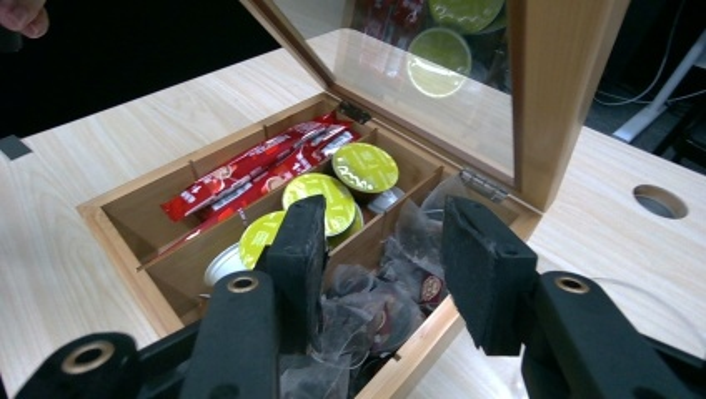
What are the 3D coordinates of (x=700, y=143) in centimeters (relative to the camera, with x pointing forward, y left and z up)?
(85.0, -82.1, 13.1)

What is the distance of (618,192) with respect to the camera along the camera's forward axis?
1.263ft

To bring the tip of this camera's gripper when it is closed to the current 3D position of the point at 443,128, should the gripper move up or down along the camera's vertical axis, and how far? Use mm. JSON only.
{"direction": "up", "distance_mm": 58}

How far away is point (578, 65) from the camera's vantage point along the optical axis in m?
0.116

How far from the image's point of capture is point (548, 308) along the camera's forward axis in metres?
0.062

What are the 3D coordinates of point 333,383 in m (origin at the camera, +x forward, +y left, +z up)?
(0.177, 0.009, -0.091)

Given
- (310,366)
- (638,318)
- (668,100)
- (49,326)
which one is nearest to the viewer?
(310,366)

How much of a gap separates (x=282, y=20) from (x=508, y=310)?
0.818ft

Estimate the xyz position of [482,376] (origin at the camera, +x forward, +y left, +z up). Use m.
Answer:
(0.248, -0.089, -0.123)

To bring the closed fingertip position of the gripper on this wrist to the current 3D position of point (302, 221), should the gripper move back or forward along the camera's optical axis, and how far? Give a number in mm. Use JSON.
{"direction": "back", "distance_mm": 29}

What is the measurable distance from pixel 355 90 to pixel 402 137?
58 millimetres

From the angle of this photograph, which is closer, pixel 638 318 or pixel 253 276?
pixel 253 276

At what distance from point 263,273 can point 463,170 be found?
9.10 inches

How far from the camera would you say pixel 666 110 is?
173.7 centimetres

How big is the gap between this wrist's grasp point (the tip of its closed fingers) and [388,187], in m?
0.166

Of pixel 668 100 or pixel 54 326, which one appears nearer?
pixel 54 326

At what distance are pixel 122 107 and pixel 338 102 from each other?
30.5 cm

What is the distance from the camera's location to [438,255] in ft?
0.764

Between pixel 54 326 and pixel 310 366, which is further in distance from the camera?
pixel 54 326

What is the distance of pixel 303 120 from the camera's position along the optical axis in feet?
1.118

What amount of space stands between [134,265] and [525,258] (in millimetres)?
218

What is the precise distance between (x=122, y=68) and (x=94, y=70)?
66 mm

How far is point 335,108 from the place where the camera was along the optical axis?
13.52 inches

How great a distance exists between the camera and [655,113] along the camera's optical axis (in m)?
1.649

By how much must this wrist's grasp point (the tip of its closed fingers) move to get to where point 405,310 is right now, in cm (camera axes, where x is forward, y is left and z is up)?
(10.5, -2.3, -6.0)

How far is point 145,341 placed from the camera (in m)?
0.256

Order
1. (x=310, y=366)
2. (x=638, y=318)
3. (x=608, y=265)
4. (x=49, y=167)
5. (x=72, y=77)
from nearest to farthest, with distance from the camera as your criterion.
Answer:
(x=310, y=366) < (x=638, y=318) < (x=608, y=265) < (x=49, y=167) < (x=72, y=77)
